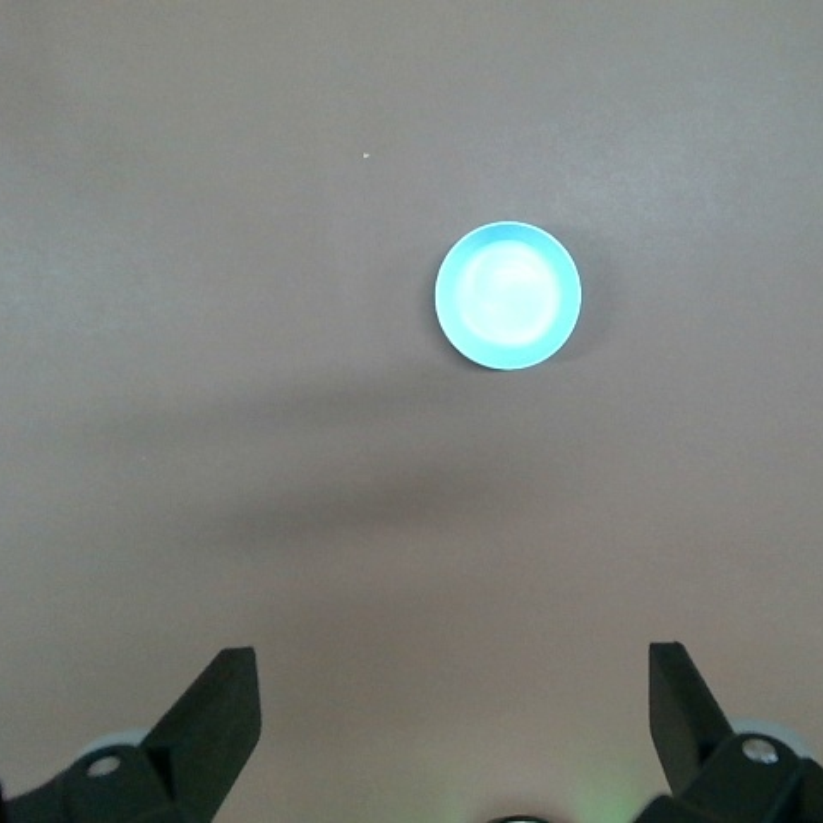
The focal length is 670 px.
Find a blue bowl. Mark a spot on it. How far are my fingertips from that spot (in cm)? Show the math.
Where the fingertips would meet: at (454, 655), depth ≈ 16.4 cm
Blue bowl: at (510, 295), depth ≈ 58.3 cm
Forward = object depth - fingertip depth = 58.3 - 16.4 = 41.9 cm
Right of the fingertips ≈ 2.1 cm
Down from the fingertips ≈ -16.4 cm
Total distance = √(forward² + right² + down²) = √(41.9² + 2.1² + (-16.4)²) = 45.0 cm
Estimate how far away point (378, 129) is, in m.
0.565
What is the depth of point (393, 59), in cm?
55.4
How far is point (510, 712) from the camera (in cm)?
66.6
